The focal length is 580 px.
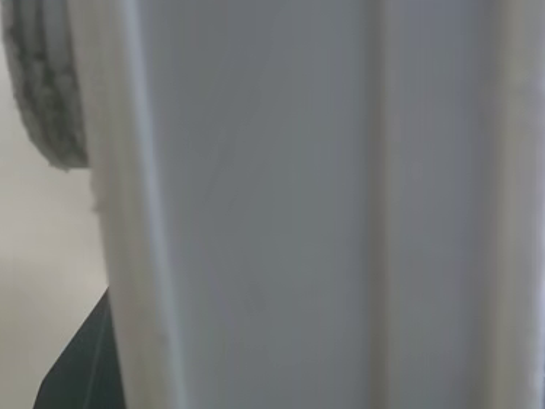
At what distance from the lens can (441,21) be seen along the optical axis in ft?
0.173

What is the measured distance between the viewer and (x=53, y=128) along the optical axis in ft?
0.195

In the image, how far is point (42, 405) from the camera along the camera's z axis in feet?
0.203

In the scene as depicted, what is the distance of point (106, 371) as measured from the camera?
6.4cm

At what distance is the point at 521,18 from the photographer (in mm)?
53
